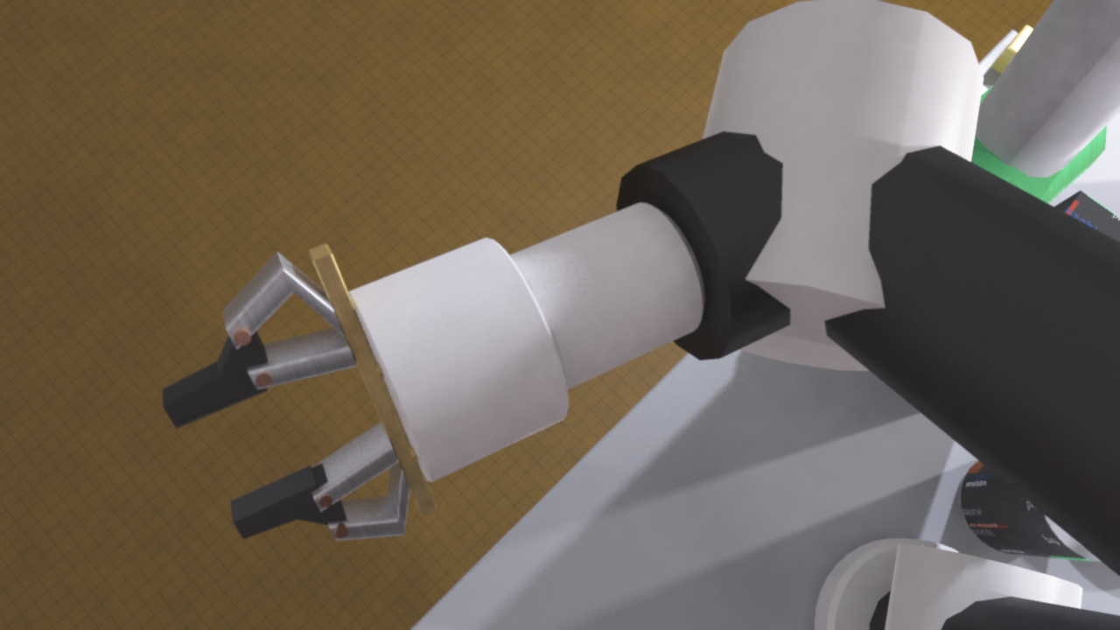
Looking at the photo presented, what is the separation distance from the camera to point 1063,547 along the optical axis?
0.486 m

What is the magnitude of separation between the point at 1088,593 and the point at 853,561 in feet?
0.605

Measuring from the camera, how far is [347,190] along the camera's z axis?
5.078 ft

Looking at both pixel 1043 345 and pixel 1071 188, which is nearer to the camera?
pixel 1043 345

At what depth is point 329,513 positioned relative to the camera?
0.262 metres

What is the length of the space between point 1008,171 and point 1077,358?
1.146 ft

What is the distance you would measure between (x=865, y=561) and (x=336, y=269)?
1.519 feet

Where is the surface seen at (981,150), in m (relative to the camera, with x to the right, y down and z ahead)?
(0.275, -0.107, 0.508)

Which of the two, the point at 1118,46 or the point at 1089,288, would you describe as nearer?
the point at 1089,288

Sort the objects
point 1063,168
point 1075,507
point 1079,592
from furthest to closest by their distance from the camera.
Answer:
point 1063,168 > point 1079,592 > point 1075,507

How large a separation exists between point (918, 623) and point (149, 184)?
1.566 m

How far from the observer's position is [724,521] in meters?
0.587

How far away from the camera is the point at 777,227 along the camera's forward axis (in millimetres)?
257

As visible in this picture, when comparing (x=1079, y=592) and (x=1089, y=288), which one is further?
(x=1079, y=592)

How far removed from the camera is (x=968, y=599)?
17.33 inches

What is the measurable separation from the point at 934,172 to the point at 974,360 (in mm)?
64

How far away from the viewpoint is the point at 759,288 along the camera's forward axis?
0.848 feet

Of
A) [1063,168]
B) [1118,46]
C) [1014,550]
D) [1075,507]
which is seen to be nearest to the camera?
[1075,507]

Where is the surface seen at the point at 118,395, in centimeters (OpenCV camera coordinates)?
(-81.9, 15.0, 144.6)

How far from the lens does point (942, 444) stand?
601 mm

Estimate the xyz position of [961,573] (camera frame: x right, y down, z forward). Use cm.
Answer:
(23.0, 14.8, 44.7)

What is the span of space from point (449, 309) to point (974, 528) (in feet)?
1.664

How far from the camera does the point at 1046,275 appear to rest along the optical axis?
21.8 cm
